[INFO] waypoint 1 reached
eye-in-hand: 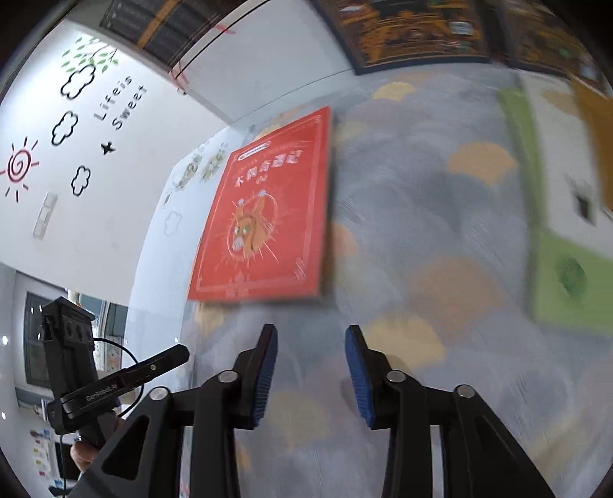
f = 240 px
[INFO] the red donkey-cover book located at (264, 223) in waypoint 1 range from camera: 21.5 cm
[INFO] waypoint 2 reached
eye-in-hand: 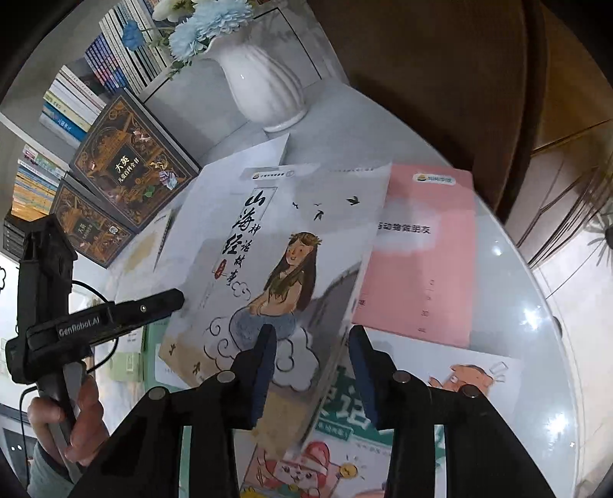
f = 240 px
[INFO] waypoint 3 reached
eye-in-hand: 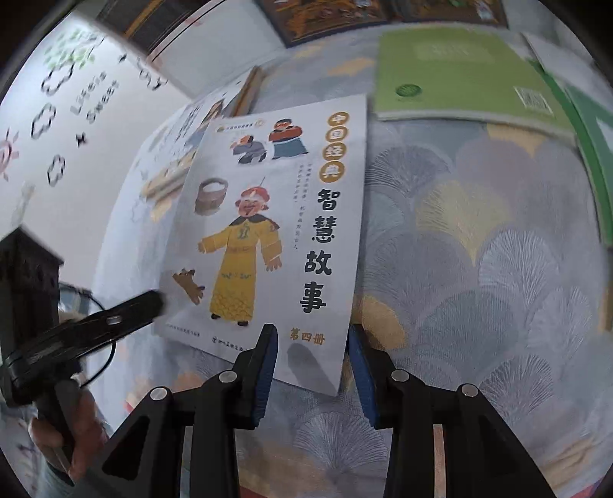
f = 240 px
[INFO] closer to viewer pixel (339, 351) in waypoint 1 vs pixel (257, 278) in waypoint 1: Pixel (339, 351) in waypoint 1
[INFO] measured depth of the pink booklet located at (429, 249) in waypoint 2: 15.7 cm
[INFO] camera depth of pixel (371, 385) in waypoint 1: 7.2 cm
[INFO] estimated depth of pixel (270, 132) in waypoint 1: 30.0 cm
